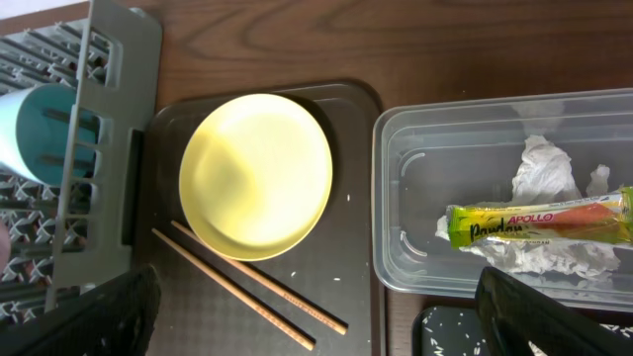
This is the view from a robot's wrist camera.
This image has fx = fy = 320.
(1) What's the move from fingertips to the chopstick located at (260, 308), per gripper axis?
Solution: To touch the chopstick located at (260, 308), the robot must shift its gripper 59 millimetres left, 203 millimetres down and 184 millimetres forward.
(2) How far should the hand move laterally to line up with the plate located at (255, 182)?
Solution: Centering the tool tip on the plate located at (255, 182) calls for a sideways translation of 69 millimetres left.
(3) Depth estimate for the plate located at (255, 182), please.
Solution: The depth of the plate located at (255, 182) is 373 millimetres.
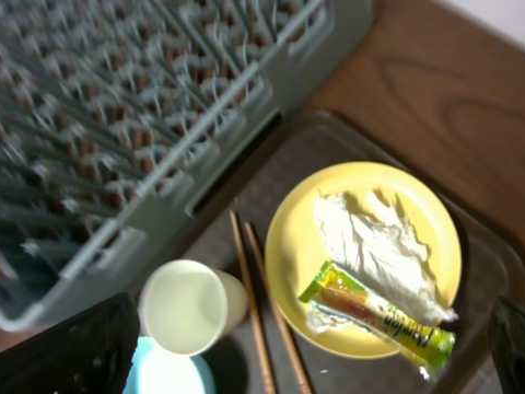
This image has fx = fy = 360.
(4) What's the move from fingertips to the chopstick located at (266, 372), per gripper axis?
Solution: To touch the chopstick located at (266, 372), the robot must shift its gripper 42 millimetres left, 228 millimetres down and 169 millimetres forward.
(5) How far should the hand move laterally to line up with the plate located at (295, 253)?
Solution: Centering the tool tip on the plate located at (295, 253) calls for a sideways translation of 15 millimetres left.
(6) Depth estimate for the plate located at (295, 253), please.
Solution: The depth of the plate located at (295, 253) is 366 millimetres.
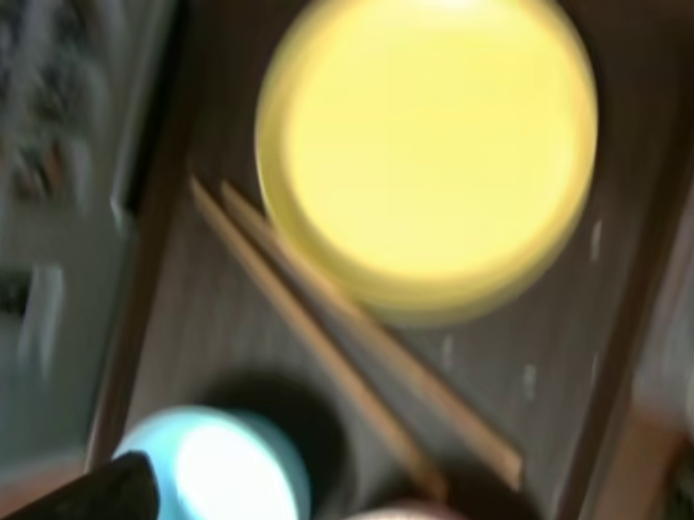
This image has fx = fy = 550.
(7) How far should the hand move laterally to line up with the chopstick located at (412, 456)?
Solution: Centering the tool tip on the chopstick located at (412, 456) calls for a sideways translation of 3 millimetres right.
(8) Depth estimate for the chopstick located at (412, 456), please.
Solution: The depth of the chopstick located at (412, 456) is 315 millimetres.
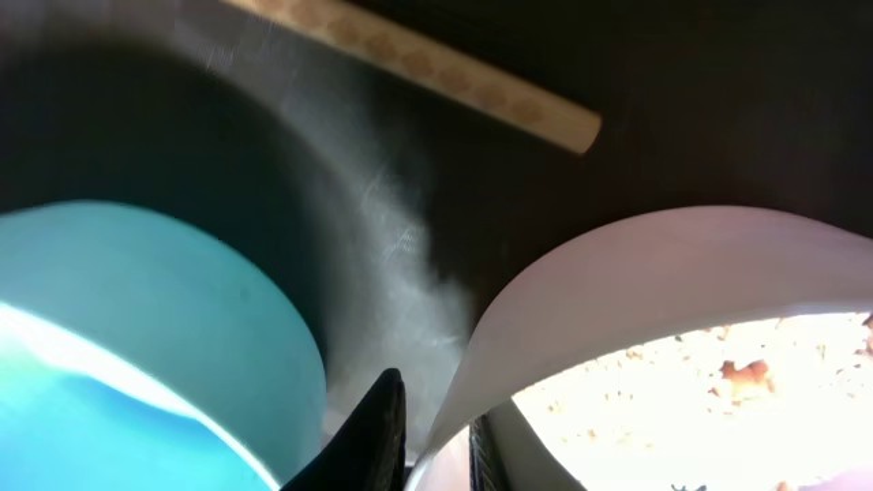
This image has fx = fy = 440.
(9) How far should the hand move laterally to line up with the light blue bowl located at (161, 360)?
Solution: Centering the tool tip on the light blue bowl located at (161, 360) calls for a sideways translation of 44 millimetres left.
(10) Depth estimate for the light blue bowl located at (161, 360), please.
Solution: The depth of the light blue bowl located at (161, 360) is 72 millimetres.
